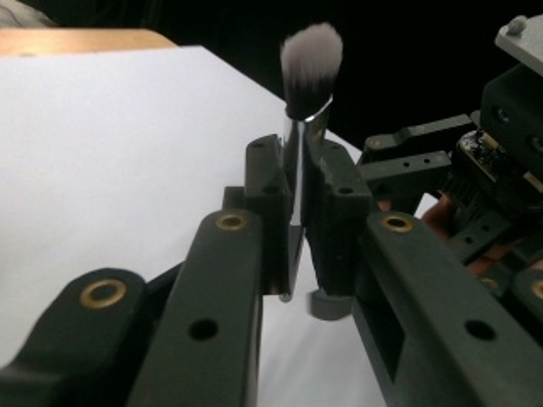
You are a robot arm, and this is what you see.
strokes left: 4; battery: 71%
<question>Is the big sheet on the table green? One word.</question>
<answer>White</answer>
<question>For this image, determine the depth of the surface at x=494, y=141. I need it in centimeters. Just the number.</question>
<answer>18.0</answer>
<question>Which of the surface at x=326, y=375 and the bristle tuft at pixel x=313, y=58 is the camera farther from?</question>
<answer>surface at x=326, y=375</answer>
<question>From this vantage point, how far off is the surface at x=44, y=168 in centimeters? Just the number.</question>
<answer>26.0</answer>
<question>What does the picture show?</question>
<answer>A black gripper is holding a soft-bristled brush above a white sheet.</answer>
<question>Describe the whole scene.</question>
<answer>A dark robotic gripper holds a brush upright between its fingers, with the pale bristles at the top. Beneath it is a large white sheet on a wooden surface. More dark mechanical parts are visible on the right, against a black background.</answer>
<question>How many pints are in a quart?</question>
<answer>There are 2 pints in a quart.</answer>
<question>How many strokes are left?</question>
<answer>There are 4 strokes left.</answer>
